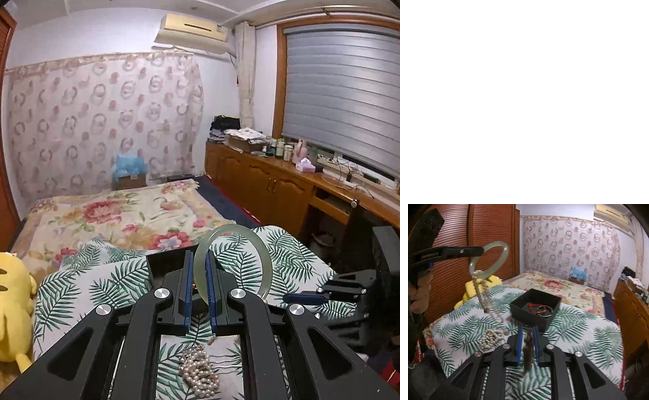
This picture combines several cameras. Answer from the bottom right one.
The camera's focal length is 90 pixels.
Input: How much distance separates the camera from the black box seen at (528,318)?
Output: 25.9 cm
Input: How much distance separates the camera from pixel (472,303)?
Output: 38.4 cm
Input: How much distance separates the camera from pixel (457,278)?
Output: 69.7 cm
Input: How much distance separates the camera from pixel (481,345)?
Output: 20.9 cm
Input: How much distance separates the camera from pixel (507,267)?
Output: 126.5 cm
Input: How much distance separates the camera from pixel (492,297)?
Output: 41.8 cm
